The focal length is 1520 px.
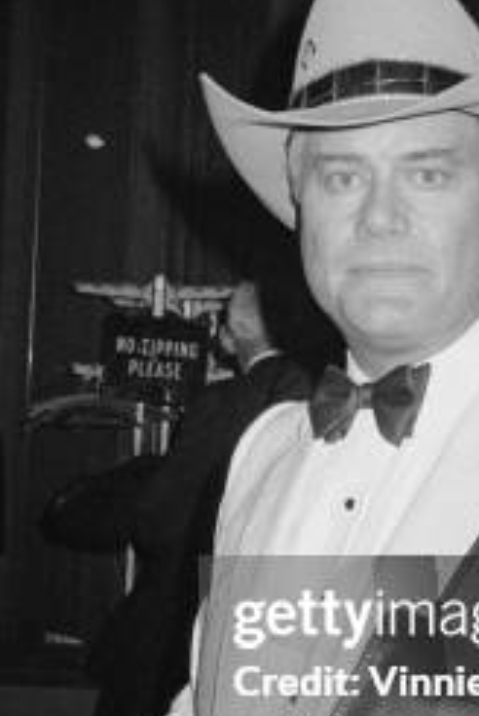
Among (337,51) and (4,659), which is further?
(4,659)

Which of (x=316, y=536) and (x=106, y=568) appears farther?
(x=106, y=568)

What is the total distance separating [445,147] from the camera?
151 cm

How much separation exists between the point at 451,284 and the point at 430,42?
26 cm

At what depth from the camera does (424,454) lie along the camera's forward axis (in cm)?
147

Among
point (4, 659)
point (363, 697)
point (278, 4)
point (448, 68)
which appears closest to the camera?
point (363, 697)

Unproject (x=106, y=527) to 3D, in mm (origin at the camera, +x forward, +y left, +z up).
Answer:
(3298, 285, -365)

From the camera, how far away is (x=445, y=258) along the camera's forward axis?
4.80 feet

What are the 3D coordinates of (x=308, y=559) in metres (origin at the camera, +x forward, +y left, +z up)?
(1.49, -0.07, -0.20)

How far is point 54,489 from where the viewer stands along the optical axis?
725 centimetres

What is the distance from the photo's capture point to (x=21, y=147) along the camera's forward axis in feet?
23.8

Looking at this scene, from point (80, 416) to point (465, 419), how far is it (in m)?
4.98

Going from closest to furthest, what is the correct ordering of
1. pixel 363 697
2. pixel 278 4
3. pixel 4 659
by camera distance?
1. pixel 363 697
2. pixel 4 659
3. pixel 278 4

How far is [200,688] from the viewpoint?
1.61 meters

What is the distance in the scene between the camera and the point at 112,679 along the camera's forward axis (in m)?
3.18

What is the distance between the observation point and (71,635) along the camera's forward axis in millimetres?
7138

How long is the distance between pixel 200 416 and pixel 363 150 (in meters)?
1.59

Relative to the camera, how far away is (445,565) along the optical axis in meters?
1.33

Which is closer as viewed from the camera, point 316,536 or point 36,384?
point 316,536

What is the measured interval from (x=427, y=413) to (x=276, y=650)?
0.27m

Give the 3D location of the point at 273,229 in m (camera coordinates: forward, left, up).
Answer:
(7.01, -0.16, 0.59)

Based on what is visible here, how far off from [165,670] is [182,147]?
14.4 feet

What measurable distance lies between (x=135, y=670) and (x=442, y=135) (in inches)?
73.9
